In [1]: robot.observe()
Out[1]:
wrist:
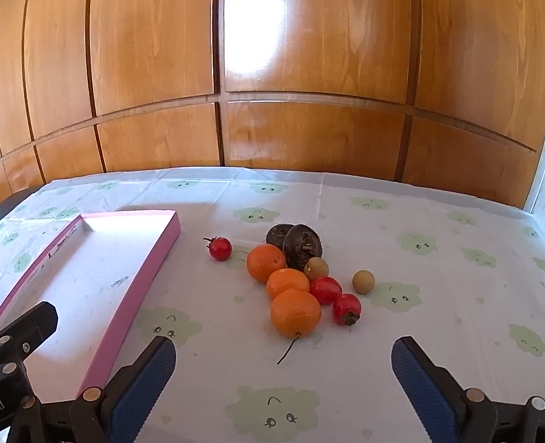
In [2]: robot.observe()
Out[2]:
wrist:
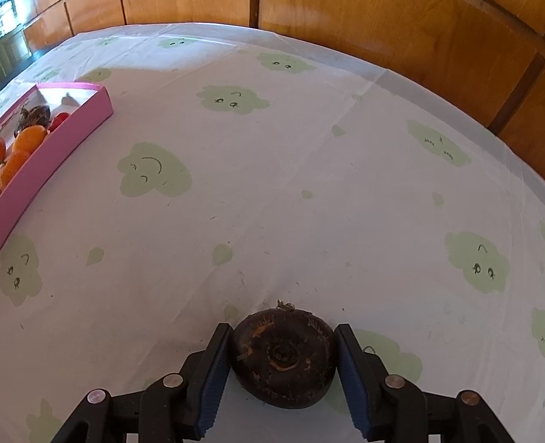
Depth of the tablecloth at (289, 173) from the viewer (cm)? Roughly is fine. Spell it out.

Seventeen centimetres.

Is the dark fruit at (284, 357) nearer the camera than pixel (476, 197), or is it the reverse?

The dark fruit at (284, 357).

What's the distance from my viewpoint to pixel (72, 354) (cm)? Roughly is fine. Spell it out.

Ten centimetres.

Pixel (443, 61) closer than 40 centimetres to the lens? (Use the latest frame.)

Yes.

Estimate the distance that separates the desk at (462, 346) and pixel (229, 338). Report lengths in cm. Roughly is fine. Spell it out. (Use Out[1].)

Twenty-two centimetres.

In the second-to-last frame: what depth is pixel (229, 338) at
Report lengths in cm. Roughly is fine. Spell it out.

Twenty-one centimetres.

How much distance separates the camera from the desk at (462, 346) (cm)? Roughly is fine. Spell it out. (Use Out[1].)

Nineteen centimetres.

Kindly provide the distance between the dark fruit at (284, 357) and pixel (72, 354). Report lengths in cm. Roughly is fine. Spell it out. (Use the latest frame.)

Twelve centimetres.

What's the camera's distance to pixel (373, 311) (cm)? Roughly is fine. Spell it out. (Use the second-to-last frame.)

Twenty-three centimetres.

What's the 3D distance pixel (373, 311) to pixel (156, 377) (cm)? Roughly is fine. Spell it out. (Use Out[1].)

Twenty-one centimetres.

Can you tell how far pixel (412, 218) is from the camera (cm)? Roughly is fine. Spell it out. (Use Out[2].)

Sixteen centimetres.

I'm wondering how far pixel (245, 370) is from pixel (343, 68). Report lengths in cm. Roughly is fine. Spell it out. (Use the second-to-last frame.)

Fifty-one centimetres.

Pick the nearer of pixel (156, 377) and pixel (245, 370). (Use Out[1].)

Pixel (156, 377).

